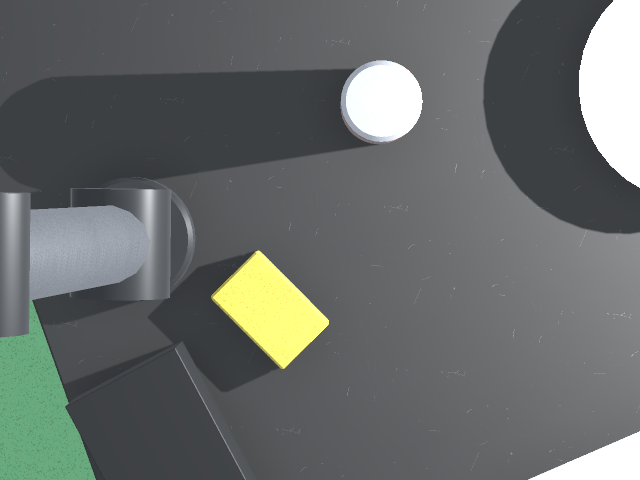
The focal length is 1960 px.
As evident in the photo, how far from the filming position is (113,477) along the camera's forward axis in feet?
5.395

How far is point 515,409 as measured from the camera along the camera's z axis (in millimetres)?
1713

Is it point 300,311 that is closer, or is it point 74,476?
point 300,311

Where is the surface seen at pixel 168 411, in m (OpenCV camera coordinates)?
(-0.127, 0.144, 1.642)

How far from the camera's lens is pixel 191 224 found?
1.683m

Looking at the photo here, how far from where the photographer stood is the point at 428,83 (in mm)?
1704

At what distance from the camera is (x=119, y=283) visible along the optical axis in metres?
1.561

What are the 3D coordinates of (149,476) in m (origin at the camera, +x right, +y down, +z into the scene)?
(-0.143, 0.198, 1.644)

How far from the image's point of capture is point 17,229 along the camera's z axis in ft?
3.969

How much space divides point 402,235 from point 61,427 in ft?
2.749

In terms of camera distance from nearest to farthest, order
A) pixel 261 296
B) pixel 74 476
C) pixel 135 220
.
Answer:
pixel 135 220, pixel 261 296, pixel 74 476

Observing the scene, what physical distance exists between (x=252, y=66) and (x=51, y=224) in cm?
41.4

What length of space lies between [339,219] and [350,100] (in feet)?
0.516

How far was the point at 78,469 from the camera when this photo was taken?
7.920ft

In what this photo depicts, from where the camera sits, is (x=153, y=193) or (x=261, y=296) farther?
(x=261, y=296)

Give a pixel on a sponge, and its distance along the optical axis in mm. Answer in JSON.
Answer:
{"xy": [270, 309], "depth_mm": 1684}

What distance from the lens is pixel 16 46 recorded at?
67.18 inches

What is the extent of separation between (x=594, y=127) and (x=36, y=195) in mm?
486
